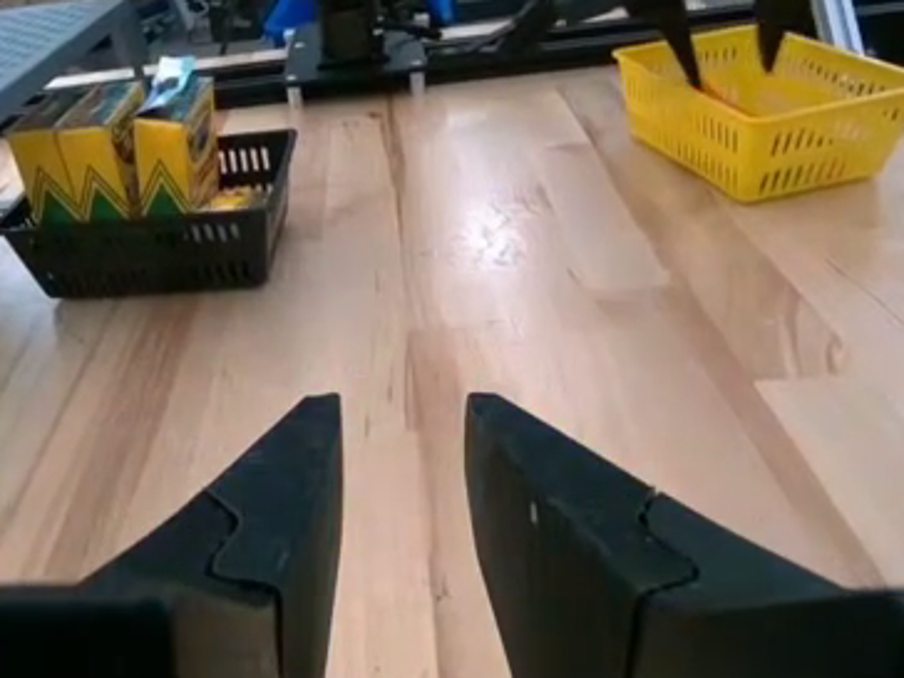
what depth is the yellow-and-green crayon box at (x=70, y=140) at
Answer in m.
0.413 metres
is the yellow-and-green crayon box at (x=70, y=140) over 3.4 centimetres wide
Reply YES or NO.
YES
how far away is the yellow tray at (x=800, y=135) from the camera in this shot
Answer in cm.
42.9 centimetres
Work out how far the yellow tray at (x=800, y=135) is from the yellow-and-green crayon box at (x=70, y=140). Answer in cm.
38.7 centimetres
